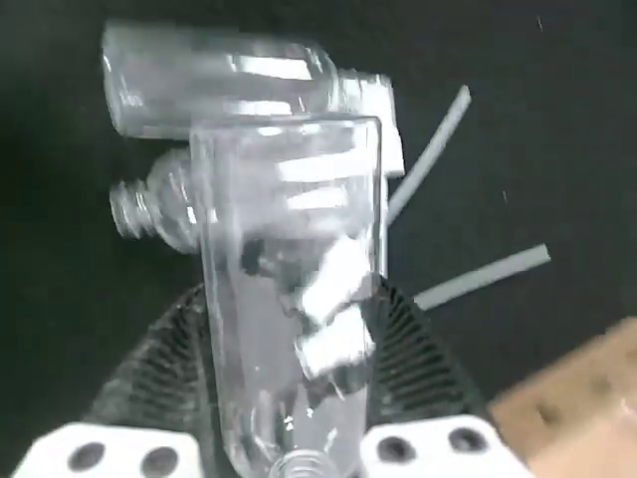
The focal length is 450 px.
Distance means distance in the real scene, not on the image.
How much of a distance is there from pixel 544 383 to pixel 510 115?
0.14 meters

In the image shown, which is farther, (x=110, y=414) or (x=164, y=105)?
(x=164, y=105)

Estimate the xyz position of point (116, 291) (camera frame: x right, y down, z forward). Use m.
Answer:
(-0.092, 0.027, 0.213)

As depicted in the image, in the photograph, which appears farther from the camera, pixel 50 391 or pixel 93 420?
pixel 50 391

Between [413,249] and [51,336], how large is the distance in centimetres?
17.9

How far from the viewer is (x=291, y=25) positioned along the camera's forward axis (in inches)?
8.85

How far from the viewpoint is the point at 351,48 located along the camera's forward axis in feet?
0.76

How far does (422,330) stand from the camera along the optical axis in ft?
0.35

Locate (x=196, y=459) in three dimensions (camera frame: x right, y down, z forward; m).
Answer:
(-0.019, 0.036, 0.073)

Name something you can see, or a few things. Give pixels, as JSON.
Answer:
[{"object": "clear bottle", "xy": [288, 199]}]

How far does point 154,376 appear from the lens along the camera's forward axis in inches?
3.64

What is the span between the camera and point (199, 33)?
0.711 feet

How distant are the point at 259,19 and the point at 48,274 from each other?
0.512 ft

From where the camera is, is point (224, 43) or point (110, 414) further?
point (224, 43)

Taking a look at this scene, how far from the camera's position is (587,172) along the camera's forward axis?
253 millimetres

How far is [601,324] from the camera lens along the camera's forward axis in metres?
0.26

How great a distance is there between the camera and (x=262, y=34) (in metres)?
0.22

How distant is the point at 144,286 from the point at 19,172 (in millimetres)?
75
